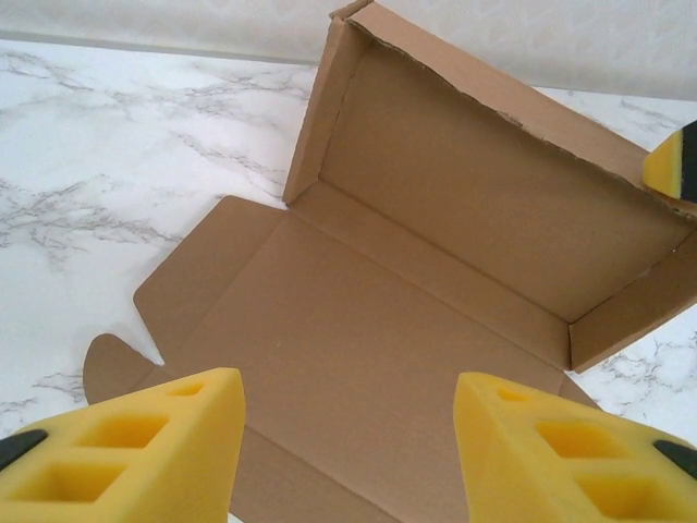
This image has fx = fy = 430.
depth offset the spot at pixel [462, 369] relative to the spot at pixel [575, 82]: -0.247 meters.
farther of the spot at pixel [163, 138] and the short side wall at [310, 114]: The spot at pixel [163, 138].
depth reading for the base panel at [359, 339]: 0.329 meters.
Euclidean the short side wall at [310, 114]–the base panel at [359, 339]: 0.170 meters.
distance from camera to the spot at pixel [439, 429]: 0.308 meters.
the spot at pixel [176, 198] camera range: 0.355 meters.
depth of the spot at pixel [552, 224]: 0.319 meters.
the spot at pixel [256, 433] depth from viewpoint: 0.281 meters.
